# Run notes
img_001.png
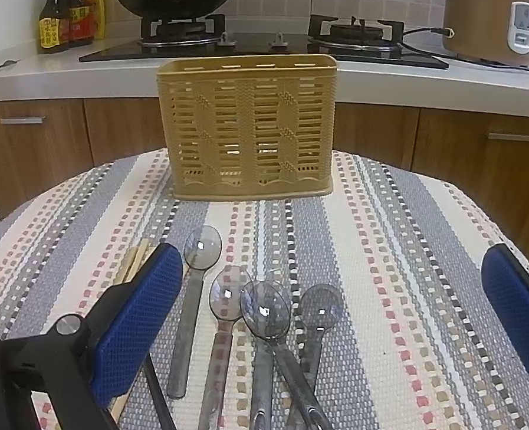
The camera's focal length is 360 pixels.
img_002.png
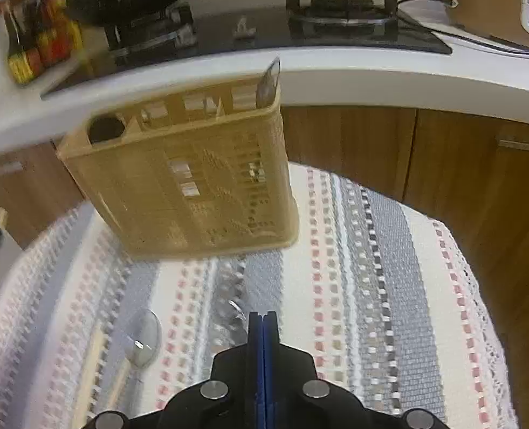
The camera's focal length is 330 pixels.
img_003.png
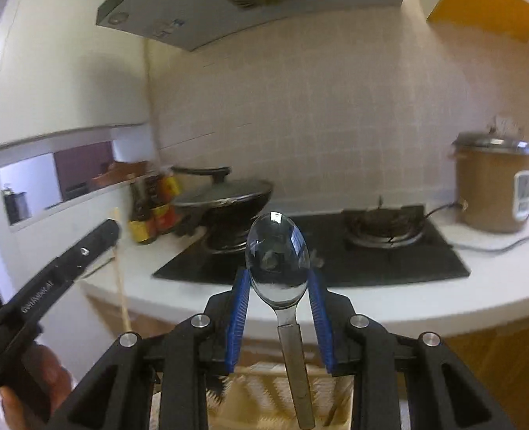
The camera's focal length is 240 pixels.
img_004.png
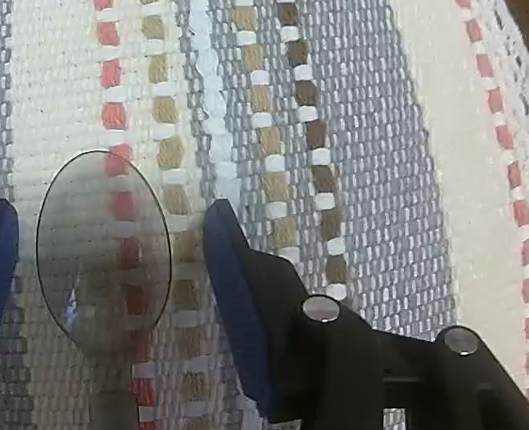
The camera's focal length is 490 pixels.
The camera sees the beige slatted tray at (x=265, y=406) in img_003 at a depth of ten inches.
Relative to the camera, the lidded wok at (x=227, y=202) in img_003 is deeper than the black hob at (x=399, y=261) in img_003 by five inches.
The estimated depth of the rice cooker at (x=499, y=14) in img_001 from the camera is twenty-three inches.
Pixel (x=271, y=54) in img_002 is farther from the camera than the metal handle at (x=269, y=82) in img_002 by seven inches.
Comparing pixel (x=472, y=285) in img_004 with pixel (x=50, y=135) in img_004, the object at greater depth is pixel (x=472, y=285) in img_004.
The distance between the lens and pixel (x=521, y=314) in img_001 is three inches.
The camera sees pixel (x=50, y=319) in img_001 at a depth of ten inches.
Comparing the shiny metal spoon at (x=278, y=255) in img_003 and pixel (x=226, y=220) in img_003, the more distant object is pixel (x=226, y=220) in img_003.
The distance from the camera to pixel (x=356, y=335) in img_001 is ten inches.
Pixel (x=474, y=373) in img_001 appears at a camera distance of eight inches.
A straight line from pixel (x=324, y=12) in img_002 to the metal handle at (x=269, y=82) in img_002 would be seventeen inches long.
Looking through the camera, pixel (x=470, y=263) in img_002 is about twenty-two inches away.
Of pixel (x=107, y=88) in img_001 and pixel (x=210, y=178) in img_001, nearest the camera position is pixel (x=210, y=178) in img_001.
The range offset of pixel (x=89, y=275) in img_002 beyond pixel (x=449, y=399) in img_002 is six inches.
